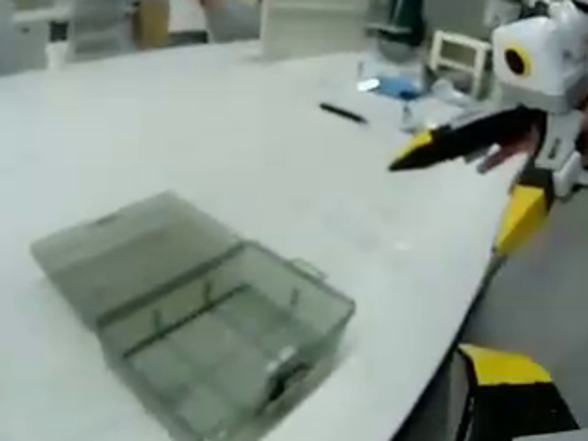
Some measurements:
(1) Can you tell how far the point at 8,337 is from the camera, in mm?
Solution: 262 mm.
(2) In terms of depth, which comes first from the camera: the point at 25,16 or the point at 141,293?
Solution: The point at 141,293.
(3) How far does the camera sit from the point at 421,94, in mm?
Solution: 1104 mm.
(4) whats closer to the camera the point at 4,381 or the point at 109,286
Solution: The point at 4,381.
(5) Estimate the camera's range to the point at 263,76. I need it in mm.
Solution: 1052 mm.
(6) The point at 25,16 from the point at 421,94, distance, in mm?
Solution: 2741 mm.
